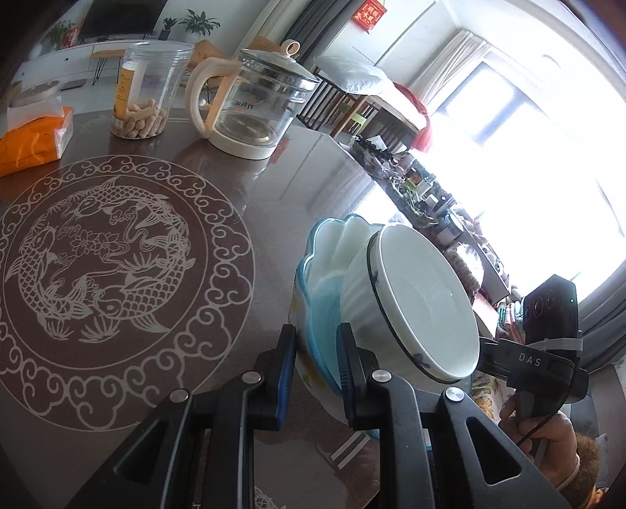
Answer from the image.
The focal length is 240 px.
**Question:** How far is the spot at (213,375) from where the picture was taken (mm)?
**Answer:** I'd say 173mm.

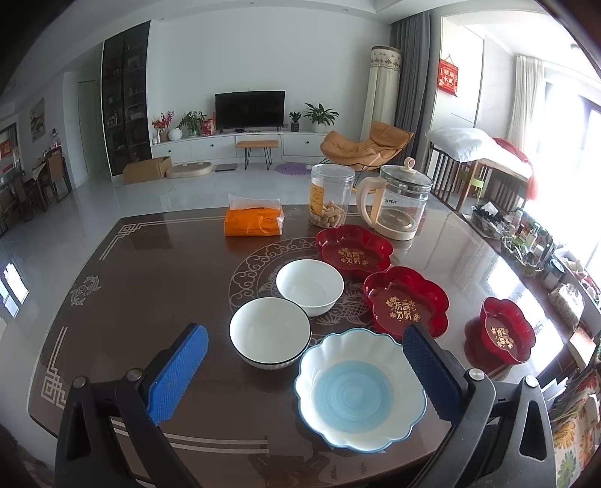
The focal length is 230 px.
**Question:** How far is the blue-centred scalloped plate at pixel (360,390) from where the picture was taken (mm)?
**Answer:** I'd say 282mm.

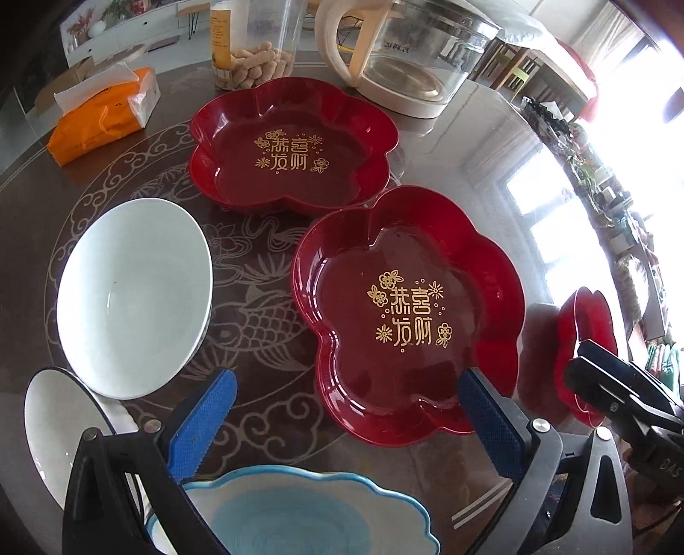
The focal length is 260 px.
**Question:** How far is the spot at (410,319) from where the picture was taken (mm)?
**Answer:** I'd say 188mm.

